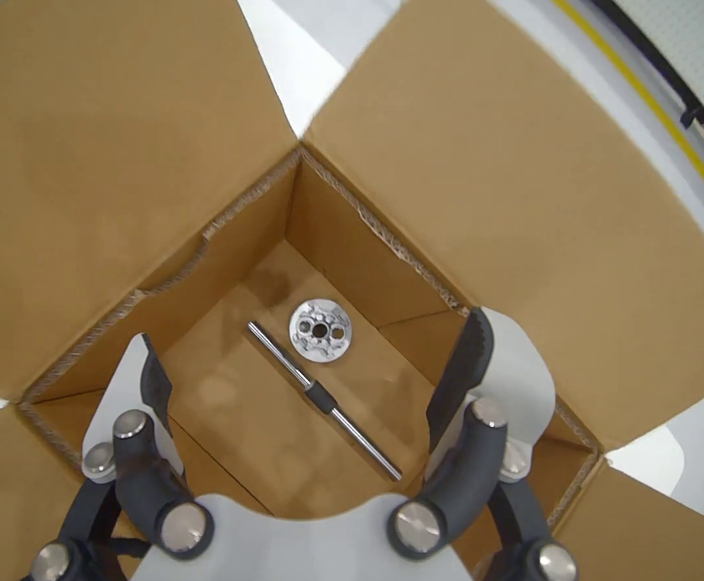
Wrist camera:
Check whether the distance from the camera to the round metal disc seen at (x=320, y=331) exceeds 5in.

Yep.

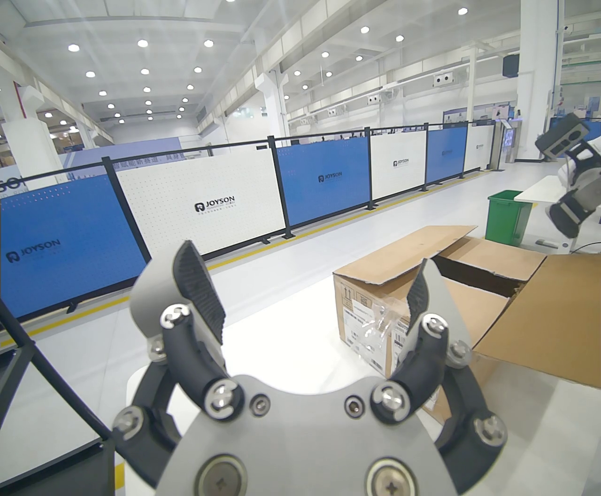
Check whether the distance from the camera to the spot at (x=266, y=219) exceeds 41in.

Yep.

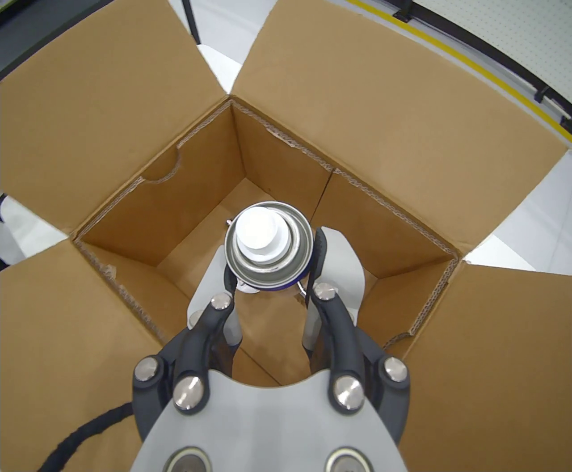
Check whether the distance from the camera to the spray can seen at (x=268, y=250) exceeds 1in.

Yep.

